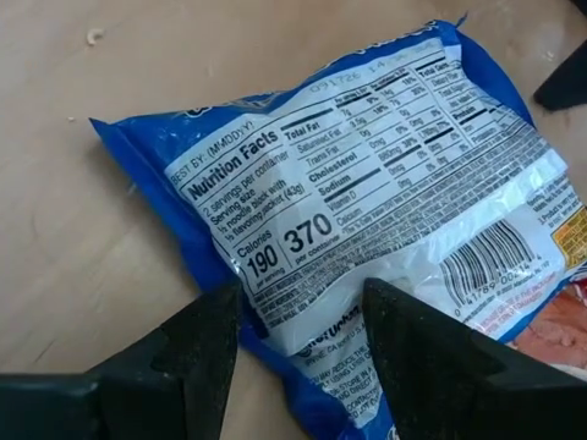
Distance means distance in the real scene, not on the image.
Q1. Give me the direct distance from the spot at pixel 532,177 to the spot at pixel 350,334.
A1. 0.08 m.

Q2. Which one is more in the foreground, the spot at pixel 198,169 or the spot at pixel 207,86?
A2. The spot at pixel 198,169.

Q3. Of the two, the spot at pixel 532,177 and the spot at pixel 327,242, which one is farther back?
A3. The spot at pixel 532,177.

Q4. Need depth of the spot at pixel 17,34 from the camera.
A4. 0.10 m.

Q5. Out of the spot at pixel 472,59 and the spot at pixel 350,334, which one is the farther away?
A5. The spot at pixel 472,59.

